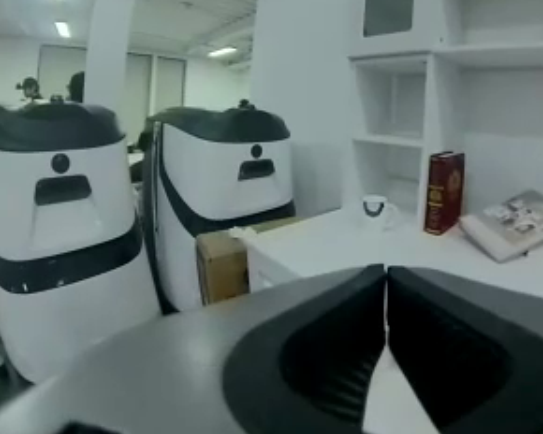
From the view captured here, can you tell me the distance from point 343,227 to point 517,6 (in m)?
0.88

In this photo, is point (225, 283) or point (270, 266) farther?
point (225, 283)

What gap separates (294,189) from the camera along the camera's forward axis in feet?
5.30

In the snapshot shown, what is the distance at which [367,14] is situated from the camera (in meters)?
0.67

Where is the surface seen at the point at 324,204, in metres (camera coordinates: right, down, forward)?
(0.257, -0.055, 1.421)

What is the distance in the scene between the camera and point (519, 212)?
22.03 inches

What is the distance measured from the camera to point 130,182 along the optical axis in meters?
1.06

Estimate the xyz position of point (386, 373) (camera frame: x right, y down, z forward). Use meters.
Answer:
(0.183, 0.296, 0.490)

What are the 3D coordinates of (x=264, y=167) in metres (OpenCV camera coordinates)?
(-0.031, -0.201, 1.204)

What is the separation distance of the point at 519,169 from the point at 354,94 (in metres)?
0.58

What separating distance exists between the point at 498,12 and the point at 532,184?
0.57 m

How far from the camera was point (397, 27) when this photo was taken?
1.967 feet

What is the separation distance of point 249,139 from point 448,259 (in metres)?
0.84

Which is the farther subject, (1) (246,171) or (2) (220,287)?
(1) (246,171)

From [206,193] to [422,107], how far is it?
85.1cm

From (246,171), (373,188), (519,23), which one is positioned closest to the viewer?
(519,23)

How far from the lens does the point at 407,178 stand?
0.96 m

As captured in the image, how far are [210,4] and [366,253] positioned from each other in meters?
3.93

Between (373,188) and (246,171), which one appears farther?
(246,171)

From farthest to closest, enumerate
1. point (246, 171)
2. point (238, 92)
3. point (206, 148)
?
point (238, 92) → point (246, 171) → point (206, 148)

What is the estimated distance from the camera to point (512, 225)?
0.54 m

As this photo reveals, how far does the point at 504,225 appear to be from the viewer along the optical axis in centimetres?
55.5

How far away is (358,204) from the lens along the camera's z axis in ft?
3.11
